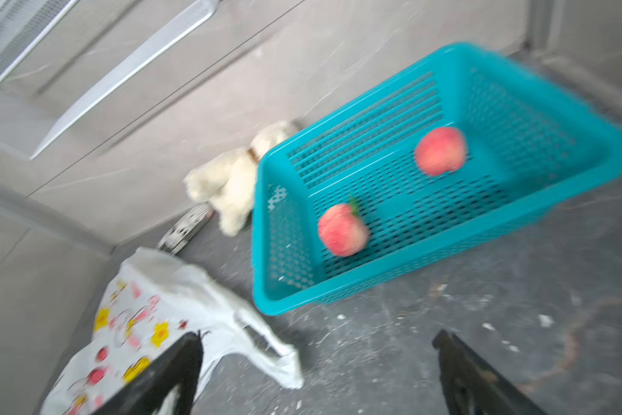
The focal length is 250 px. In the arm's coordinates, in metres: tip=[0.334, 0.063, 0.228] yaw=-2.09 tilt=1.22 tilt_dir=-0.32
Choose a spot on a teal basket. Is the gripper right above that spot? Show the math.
Teal basket: at (546, 150)
Going straight down, the gripper lands at: (431, 398)
Offset right in the image ≈ 0.175 m
Offset up in the image ≈ 0.185 m
Image right, in the arm's axes = (cos(yaw), sin(yaw)) = (cos(-2.09), sin(-2.09)) = (-0.496, -0.868)
Image up, in the arm's axes = (-sin(yaw), cos(yaw)) = (0.868, -0.496)
Move = offset right × image right + offset up × image up = 0.175 × (-0.496, -0.868) + 0.185 × (0.868, -0.496) = (0.074, -0.244) m
Target = tip + move = (0.334, 0.063) + (0.074, -0.244) = (0.408, -0.181) m
Distance to move = √(0.074² + (-0.244)²) = 0.255 m
Lined up (within 0.02 m)? 0.255 ≥ 0.02, so no
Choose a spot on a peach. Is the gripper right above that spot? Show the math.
Peach: at (442, 150)
Going straight down, the gripper lands at: (431, 398)
Offset right in the image ≈ 0.086 m
Offset up in the image ≈ 0.237 m
Image right, in the arm's axes = (cos(yaw), sin(yaw)) = (cos(-2.09), sin(-2.09)) = (-0.496, -0.868)
Image up, in the arm's axes = (-sin(yaw), cos(yaw)) = (0.868, -0.496)
Move = offset right × image right + offset up × image up = 0.086 × (-0.496, -0.868) + 0.237 × (0.868, -0.496) = (0.163, -0.192) m
Target = tip + move = (0.334, 0.063) + (0.163, -0.192) = (0.497, -0.129) m
Distance to move = √(0.163² + (-0.192)²) = 0.252 m
Lined up (within 0.02 m)? 0.252 ≥ 0.02, so no
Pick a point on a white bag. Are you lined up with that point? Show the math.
White bag: at (162, 298)
Going straight down, the gripper lands at: (431, 398)
Offset right in the image ≈ -0.388 m
Offset up in the image ≈ 0.132 m
Image right, in the arm's axes = (cos(yaw), sin(yaw)) = (cos(-2.09), sin(-2.09)) = (-0.496, -0.868)
Image up, in the arm's axes = (-sin(yaw), cos(yaw)) = (0.868, -0.496)
Move = offset right × image right + offset up × image up = -0.388 × (-0.496, -0.868) + 0.132 × (0.868, -0.496) = (0.307, 0.271) m
Target = tip + move = (0.334, 0.063) + (0.307, 0.271) = (0.641, 0.334) m
Distance to move = √(0.307² + 0.271²) = 0.409 m
Lined up (within 0.02 m)? 0.409 ≥ 0.02, so no
